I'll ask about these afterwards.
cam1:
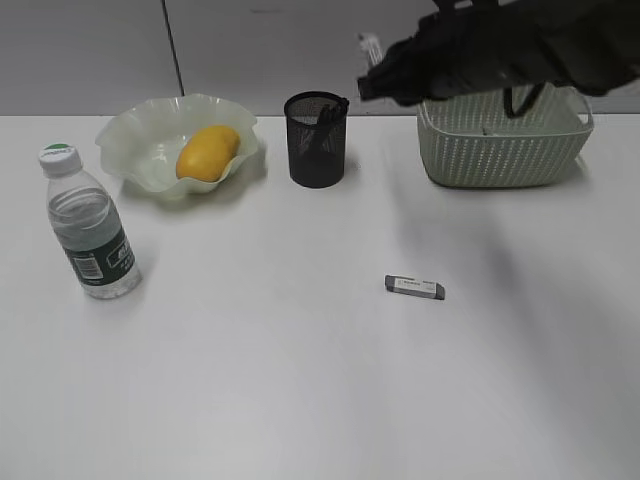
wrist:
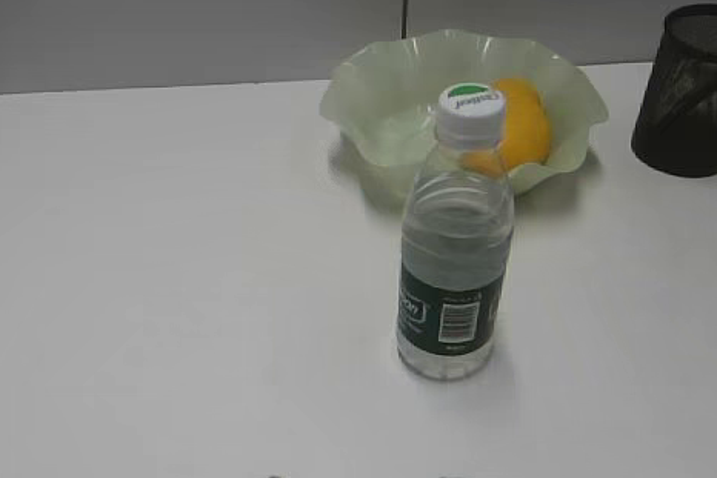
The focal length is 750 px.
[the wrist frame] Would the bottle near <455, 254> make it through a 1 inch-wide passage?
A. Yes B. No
B
